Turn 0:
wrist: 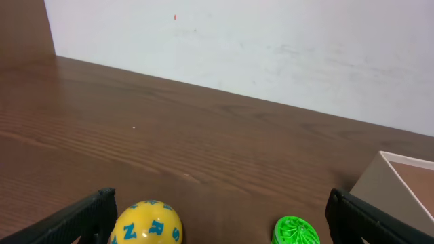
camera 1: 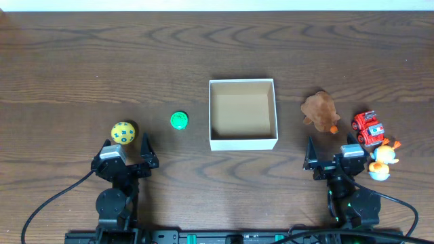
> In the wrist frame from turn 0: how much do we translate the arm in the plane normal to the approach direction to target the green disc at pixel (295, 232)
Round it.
right: 9cm, then down: 15cm
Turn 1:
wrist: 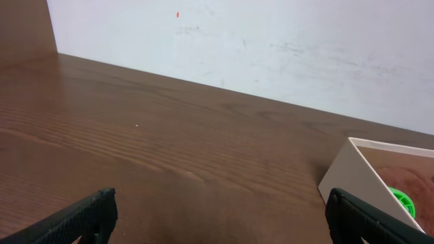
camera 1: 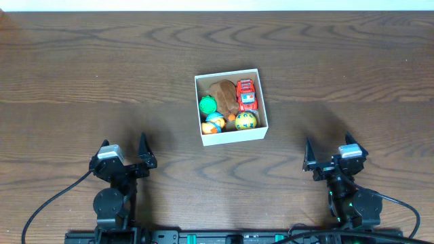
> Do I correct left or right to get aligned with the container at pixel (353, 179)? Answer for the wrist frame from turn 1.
right
